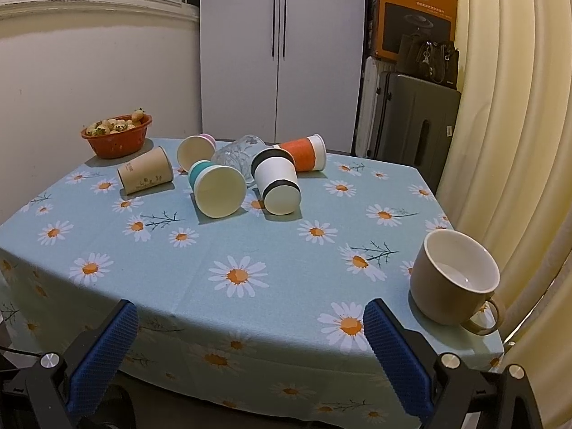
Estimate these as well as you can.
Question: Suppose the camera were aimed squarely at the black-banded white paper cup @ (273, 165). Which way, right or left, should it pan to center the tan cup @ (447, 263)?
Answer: right

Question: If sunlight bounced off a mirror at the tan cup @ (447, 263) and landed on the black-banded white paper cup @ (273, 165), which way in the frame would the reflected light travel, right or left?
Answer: left

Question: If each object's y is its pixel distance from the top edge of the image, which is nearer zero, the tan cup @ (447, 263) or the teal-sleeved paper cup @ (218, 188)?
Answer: the teal-sleeved paper cup

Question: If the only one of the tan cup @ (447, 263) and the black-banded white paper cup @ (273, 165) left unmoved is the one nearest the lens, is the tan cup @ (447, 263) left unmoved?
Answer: yes

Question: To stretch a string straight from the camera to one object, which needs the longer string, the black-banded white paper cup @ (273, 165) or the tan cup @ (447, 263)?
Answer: the black-banded white paper cup

